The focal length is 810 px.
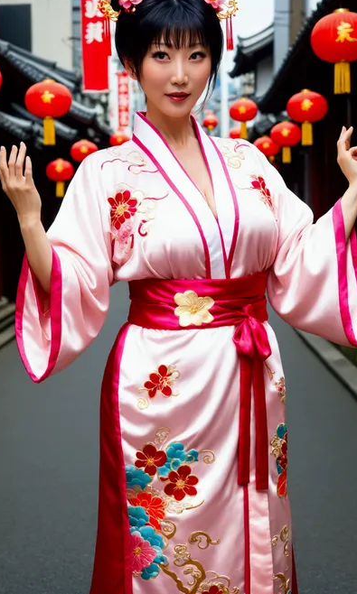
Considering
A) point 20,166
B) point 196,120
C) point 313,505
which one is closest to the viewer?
point 20,166

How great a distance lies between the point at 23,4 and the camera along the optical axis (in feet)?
107

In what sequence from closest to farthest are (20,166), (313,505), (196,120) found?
(20,166) < (196,120) < (313,505)

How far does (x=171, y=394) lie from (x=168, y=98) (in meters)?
0.94

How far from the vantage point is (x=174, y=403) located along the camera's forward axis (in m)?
2.48

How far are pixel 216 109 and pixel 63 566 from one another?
55.7 metres

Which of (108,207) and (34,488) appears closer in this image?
(108,207)

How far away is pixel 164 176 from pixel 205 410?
745 millimetres

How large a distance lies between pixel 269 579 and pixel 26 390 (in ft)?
21.5

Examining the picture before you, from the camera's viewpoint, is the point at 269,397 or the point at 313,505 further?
the point at 313,505

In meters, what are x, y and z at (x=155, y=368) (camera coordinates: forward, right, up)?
(2.51, -0.07, -0.22)

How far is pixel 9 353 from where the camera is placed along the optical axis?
1140 cm

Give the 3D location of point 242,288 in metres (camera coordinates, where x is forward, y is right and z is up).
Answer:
(2.54, 0.20, 0.03)

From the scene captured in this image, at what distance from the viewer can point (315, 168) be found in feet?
52.7

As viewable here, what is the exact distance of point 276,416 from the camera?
2606 mm

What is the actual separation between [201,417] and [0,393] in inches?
256

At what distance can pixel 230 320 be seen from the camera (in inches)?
99.5

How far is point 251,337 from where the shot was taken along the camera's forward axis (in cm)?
251

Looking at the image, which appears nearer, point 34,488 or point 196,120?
point 196,120

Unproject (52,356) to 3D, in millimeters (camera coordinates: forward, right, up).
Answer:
(2470, -381, -179)

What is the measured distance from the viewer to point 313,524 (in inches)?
187

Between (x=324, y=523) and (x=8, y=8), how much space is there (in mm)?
27718

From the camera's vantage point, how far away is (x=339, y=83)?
698 centimetres
